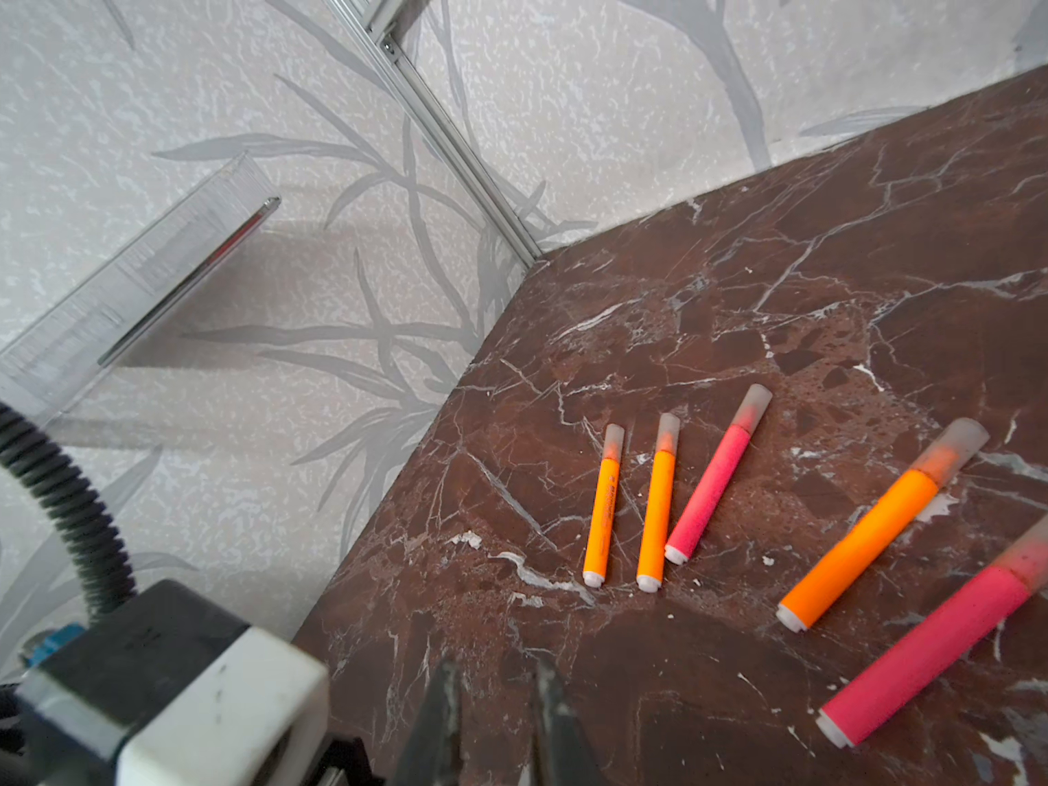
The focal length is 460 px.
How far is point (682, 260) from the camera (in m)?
0.507
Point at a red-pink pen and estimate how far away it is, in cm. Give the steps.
Pixel: (692, 524)
Endpoints: (672, 561), (765, 388)
Size in the image = √((765 - 672)² + (561 - 388)²) = 196 px
Actual size ≈ 13.4 cm
Depth = focal length × actual size / size in the image = 460 × 13.4 / 196 = 31.4 cm
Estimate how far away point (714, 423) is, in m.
0.351
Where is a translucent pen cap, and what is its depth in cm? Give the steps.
Pixel: (966, 436)
Endpoints: (928, 476), (977, 422)
Size in the image = √((977 - 928)² + (476 - 422)²) = 73 px
Actual size ≈ 3.5 cm
Depth = focal length × actual size / size in the image = 460 × 3.5 / 73 = 22.1 cm
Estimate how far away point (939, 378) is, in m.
0.267
